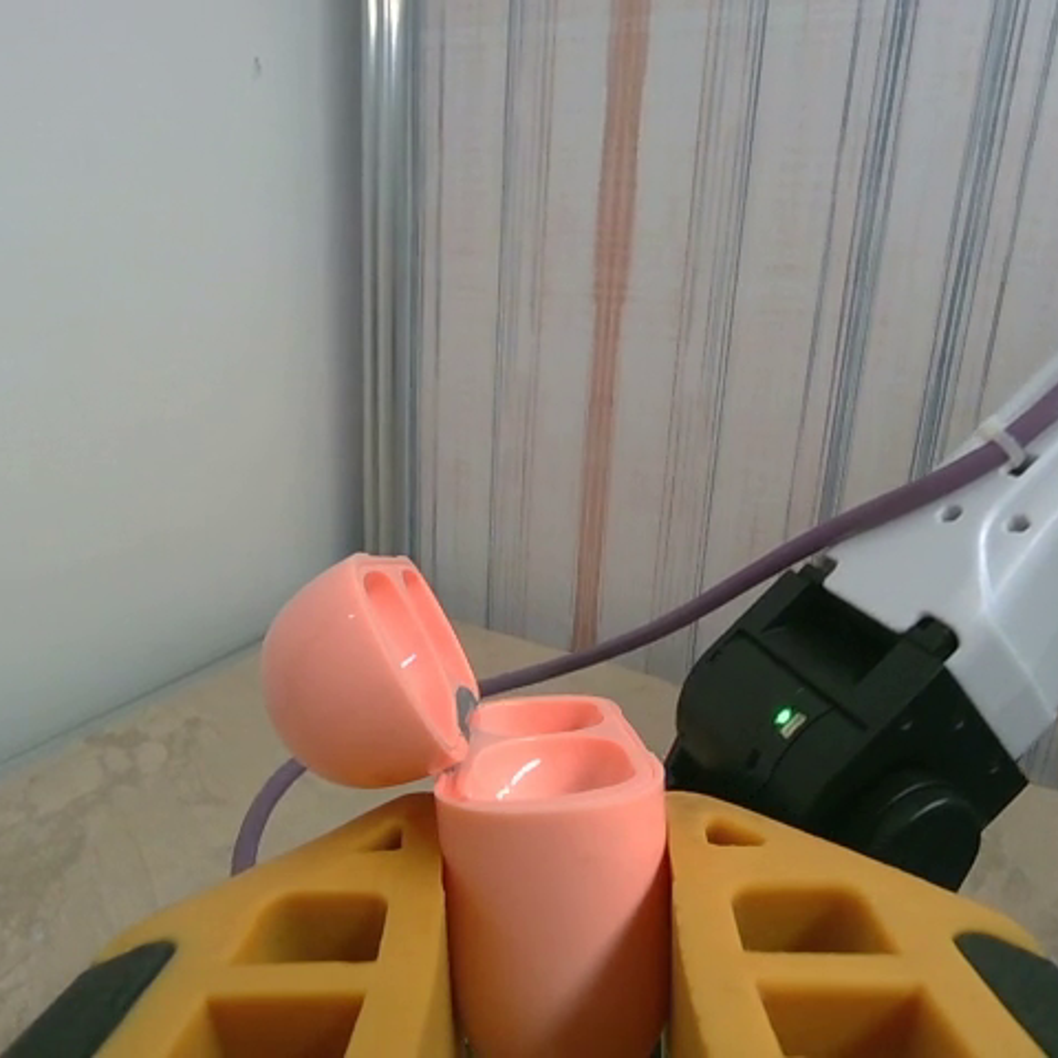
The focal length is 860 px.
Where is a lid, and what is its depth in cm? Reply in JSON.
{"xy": [369, 677], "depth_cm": 7.3}
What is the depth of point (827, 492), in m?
0.759
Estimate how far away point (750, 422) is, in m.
0.777
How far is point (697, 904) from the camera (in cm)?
6.8
